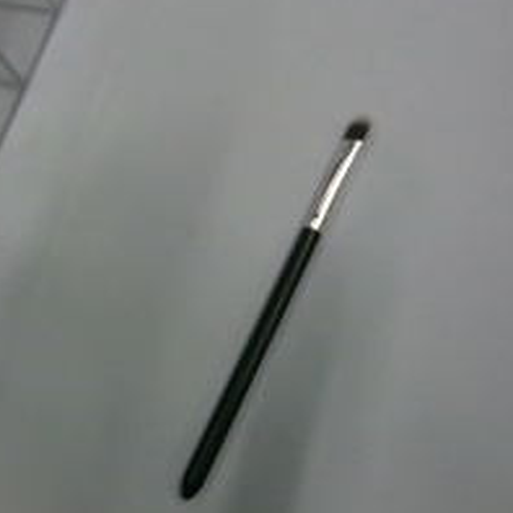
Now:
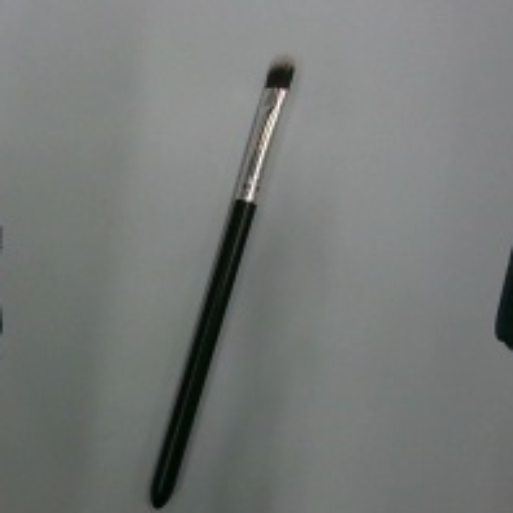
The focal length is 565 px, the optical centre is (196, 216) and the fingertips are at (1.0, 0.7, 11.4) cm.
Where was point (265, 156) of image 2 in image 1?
[335, 194]
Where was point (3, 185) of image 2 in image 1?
[105, 188]
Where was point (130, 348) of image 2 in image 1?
[187, 345]
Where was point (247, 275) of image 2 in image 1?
[304, 295]
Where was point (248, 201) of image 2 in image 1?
[315, 230]
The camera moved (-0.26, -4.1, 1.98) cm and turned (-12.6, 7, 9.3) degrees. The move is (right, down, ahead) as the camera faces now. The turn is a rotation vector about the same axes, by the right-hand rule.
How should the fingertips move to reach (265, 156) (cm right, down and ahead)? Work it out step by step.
Match in image 1: (335, 194)
Lens distortion: small
Without the rotation = (335, 194) rotated by (12.6, -7, -9.3) degrees = (252, 51)
Shift in y = 51 - 156 = -105 px
Pixels from centre = 51 - 216 = -165 px
Depth = (focal length * move down - pixels from centre * move ahead) / shift = (565 * (-4.1) - (-165) * 1.98) / (-105) = (-2316.5 - (-326.7)) / (-105) = -1989.8 / (-105) = 19.0 cm
Right of the camera = (x - centre x) * depth / focal length = (265 - 196) * 19.0 / 565 = 2.3 cm
Down from the camera = (y - centre y) * depth / focal length = (156 - 216) * 19.0 / 565 = -2.0 cm
From the fingertips = (right, down, depth) - fingertips = (2.3, -2.0, 19.0) - (1.0, 0.7, 11.4) = (1.3, -2.7, 7.6) cm
Between the fingers? no
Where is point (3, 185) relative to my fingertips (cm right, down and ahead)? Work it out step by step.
Match in image 1: (105, 188)
Lens distortion: small
Without the rotation = (105, 188) rotated by (12.6, -7, -9.3) degrees = (14, 80)
Shift in y = 80 - 185 = -105 px
Pixels from centre = 80 - 216 = -136 px
Depth = (focal length * move down - pixels from centre * move ahead) / shift = (565 * (-4.1) - (-136) * 1.98) / (-105) = (-2316.5 - (-269.28)) / (-105) = -2047.22 / (-105) = 19.5 cm
Right of the camera = (x - centre x) * depth / focal length = (3 - 196) * 19.5 / 565 = -6.7 cm
Down from the camera = (y - centre y) * depth / focal length = (185 - 216) * 19.5 / 565 = -1.1 cm
From the fingertips = (right, down, depth) - fingertips = (-6.7, -1.1, 19.5) - (1.0, 0.7, 11.4) = (-7.7, -1.8, 8.1) cm
Between the fingers? no
